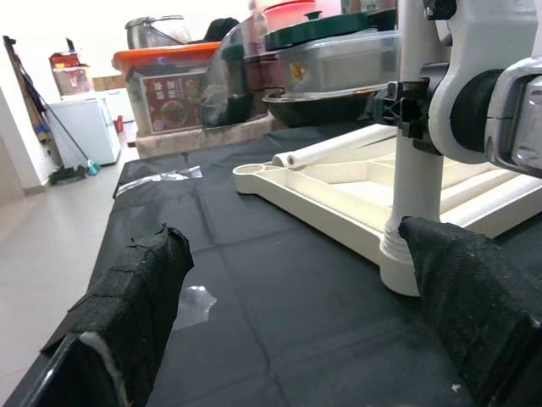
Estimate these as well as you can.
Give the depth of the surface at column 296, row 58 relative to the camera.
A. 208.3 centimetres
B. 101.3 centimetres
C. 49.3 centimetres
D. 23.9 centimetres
B.
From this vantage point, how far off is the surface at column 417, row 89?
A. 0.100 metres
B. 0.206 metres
B.
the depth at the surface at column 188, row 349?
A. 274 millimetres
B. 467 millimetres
A.
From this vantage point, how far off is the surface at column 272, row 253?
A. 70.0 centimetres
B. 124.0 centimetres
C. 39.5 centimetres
C.
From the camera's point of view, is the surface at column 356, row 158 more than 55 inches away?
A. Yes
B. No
B.
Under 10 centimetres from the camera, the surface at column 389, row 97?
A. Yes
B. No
B.
